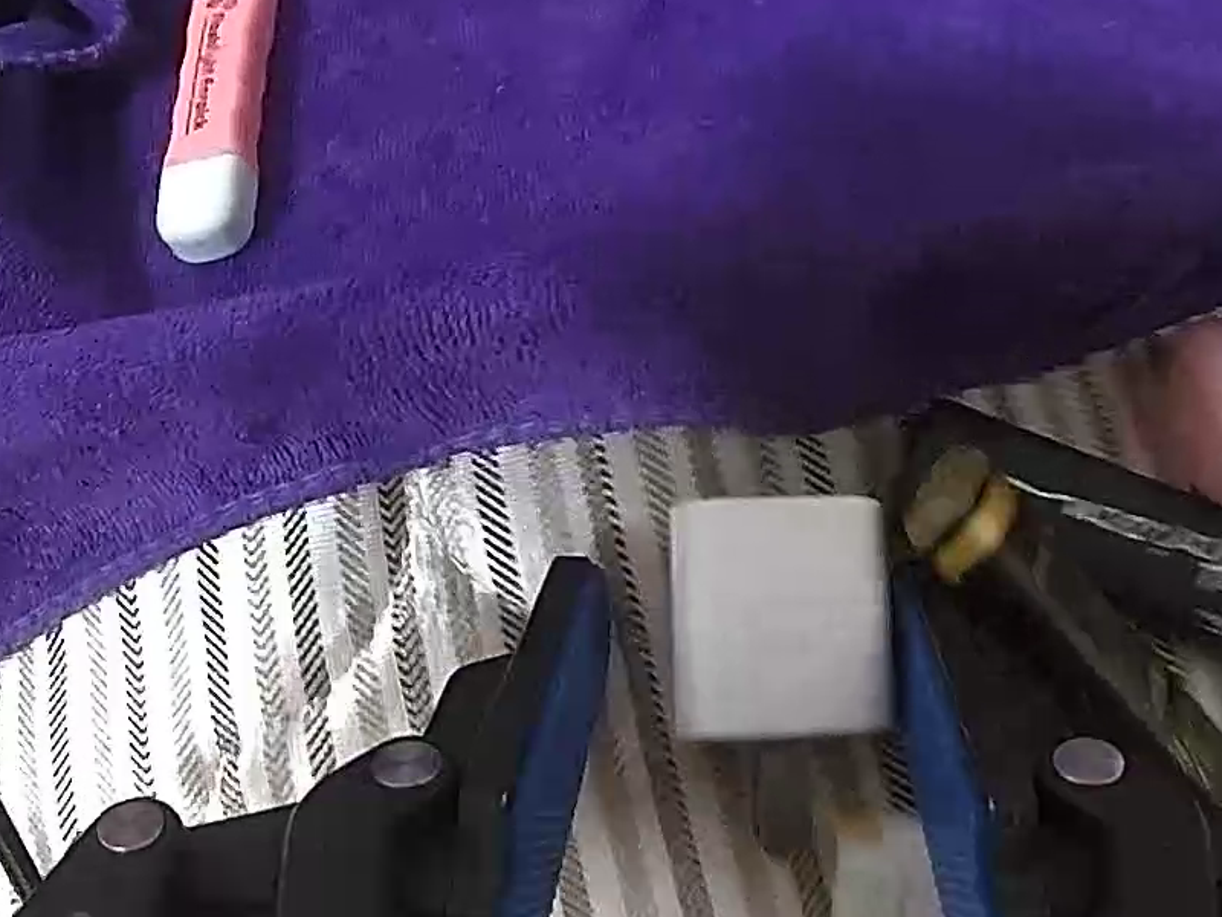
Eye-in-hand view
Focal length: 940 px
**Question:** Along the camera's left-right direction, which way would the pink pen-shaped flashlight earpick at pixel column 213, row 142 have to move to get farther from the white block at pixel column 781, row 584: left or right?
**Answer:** left

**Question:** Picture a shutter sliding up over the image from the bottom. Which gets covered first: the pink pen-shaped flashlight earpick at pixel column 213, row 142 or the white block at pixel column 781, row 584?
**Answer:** the white block

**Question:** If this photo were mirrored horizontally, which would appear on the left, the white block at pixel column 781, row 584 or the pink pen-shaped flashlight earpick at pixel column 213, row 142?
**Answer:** the white block

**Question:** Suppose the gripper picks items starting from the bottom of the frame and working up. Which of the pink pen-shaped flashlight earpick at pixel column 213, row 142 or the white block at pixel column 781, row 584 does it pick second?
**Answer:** the pink pen-shaped flashlight earpick

